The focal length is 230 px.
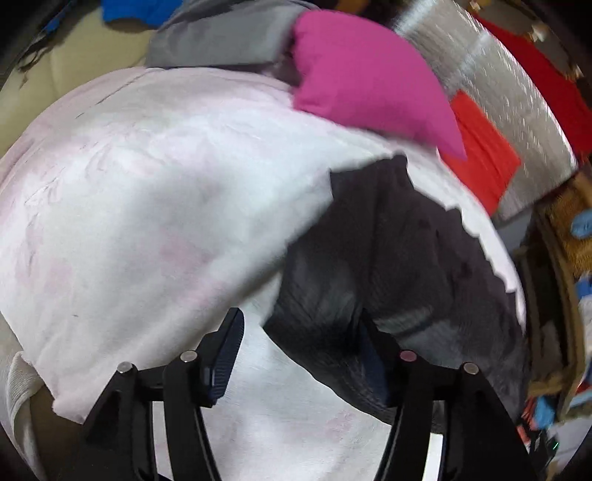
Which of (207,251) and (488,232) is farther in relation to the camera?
(488,232)

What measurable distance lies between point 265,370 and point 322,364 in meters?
0.045

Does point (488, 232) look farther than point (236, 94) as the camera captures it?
Yes

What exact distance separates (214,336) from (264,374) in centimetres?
7.0

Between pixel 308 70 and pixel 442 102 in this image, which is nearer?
pixel 308 70

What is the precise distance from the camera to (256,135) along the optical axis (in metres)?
0.235

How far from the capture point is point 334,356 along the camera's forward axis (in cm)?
11.4

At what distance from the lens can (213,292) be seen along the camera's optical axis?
14.4cm

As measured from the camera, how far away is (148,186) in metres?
0.159

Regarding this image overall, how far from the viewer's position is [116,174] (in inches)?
5.94

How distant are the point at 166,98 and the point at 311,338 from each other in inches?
13.11

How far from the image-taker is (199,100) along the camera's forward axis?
0.236 meters

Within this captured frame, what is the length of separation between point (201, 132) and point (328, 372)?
0.833 ft

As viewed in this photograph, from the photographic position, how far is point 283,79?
1.210ft

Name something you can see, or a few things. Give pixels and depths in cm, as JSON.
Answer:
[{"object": "pink pillow", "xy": [366, 74], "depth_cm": 26.3}]

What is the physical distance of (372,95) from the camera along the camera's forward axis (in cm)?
27.4

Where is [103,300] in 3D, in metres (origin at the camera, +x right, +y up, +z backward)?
(-0.134, -0.033, -0.113)

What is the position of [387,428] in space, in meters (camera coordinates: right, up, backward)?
(0.082, -0.158, -0.148)
